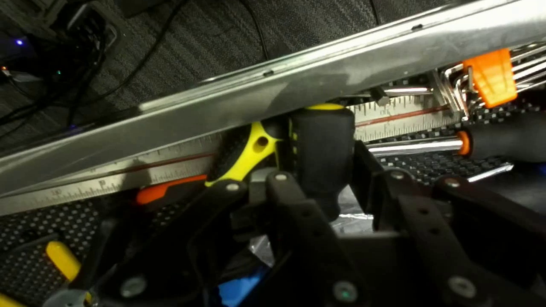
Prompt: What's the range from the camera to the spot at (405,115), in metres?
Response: 0.239

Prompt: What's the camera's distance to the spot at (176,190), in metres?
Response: 0.241

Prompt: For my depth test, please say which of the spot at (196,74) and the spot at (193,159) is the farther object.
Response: spot at (196,74)

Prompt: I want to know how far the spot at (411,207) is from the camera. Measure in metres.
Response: 0.098

